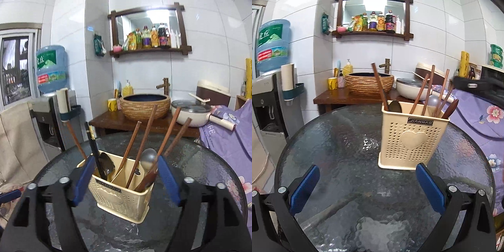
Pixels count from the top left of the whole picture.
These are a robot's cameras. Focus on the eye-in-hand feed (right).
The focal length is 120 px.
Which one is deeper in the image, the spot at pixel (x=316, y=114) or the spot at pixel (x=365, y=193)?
spot at pixel (x=316, y=114)
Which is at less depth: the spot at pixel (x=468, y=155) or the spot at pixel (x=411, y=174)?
spot at pixel (x=411, y=174)
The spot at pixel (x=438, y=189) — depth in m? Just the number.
0.070
